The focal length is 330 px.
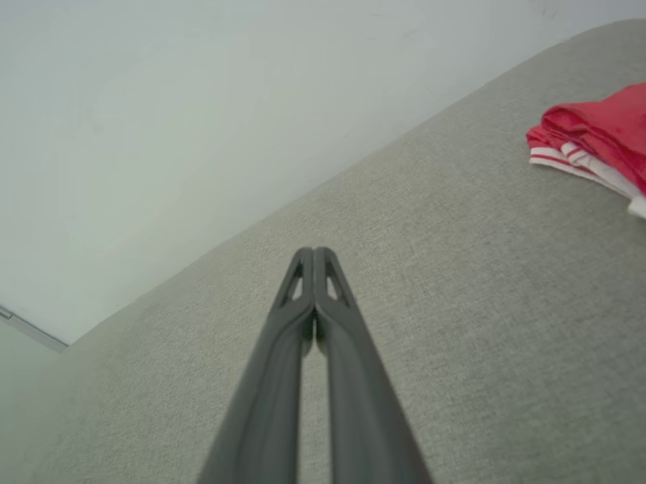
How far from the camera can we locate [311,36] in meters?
0.527

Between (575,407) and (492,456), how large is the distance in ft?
0.137

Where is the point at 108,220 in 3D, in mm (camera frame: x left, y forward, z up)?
(483, 714, 50)

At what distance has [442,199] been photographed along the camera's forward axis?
0.273 meters

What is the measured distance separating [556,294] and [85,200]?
82.6 centimetres

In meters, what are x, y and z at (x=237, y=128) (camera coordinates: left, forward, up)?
(0.160, 0.607, 0.213)

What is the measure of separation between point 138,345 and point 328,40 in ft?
1.763

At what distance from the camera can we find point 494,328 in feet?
0.592

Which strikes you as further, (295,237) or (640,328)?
(295,237)

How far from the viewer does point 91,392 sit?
0.387m

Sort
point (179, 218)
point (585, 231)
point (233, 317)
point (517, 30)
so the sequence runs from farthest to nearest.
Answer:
point (179, 218) → point (517, 30) → point (233, 317) → point (585, 231)

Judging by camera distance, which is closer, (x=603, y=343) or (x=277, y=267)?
(x=603, y=343)

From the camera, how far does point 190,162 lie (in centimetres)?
64.2

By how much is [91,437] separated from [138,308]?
0.234 meters

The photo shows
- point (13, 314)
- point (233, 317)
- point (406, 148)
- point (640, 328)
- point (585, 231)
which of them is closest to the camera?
point (640, 328)

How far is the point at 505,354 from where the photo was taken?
170 millimetres

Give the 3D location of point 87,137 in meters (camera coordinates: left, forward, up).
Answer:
(0.455, 0.605, 0.203)

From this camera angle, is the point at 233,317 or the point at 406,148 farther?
the point at 406,148

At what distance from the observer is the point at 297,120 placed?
602 mm

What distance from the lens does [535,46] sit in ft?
1.788

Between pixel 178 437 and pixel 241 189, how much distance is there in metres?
0.508

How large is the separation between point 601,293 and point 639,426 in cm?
6.2

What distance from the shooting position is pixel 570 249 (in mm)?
187
